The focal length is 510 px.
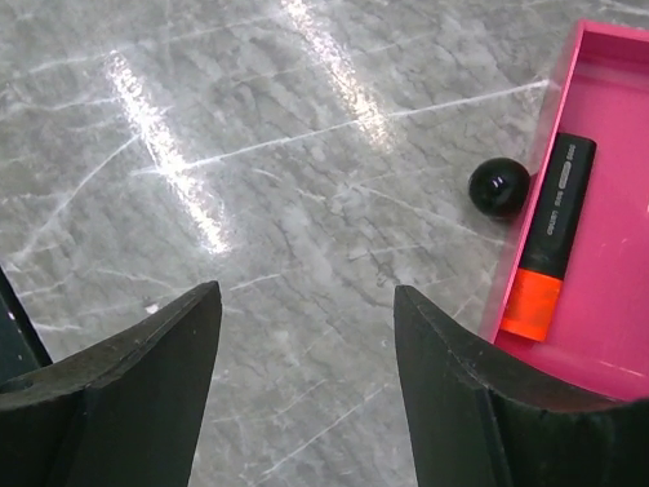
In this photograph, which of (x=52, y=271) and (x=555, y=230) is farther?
(x=52, y=271)

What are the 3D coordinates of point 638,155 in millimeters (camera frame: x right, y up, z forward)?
(161, 45, 259)

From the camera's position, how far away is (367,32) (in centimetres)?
29.0

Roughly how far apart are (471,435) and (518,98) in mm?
249

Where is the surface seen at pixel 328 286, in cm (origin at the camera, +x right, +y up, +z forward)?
(0.2, -2.4, 28.8)

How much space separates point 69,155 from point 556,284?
0.290m

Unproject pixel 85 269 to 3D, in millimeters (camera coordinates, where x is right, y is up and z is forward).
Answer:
(-146, -16, 308)

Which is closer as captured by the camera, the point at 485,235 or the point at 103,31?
the point at 485,235

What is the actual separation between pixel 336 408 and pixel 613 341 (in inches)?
5.87

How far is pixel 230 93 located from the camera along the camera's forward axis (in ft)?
0.983

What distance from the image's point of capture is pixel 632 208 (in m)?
0.257

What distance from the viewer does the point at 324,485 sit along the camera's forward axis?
285 millimetres

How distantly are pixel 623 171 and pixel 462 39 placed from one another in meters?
0.112

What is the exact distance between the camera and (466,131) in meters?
0.281

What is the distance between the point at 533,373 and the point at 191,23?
294 millimetres

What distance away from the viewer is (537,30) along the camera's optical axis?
0.911 feet

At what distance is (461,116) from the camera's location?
0.282 meters

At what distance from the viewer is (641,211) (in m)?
0.257

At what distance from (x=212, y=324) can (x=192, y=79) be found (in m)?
0.208

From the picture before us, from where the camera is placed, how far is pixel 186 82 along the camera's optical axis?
303mm

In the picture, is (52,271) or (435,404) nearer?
(435,404)

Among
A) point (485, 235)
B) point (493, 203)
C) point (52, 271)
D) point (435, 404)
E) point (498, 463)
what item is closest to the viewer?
point (498, 463)

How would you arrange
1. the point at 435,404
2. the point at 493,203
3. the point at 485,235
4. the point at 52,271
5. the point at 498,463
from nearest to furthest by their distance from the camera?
1. the point at 498,463
2. the point at 435,404
3. the point at 493,203
4. the point at 485,235
5. the point at 52,271
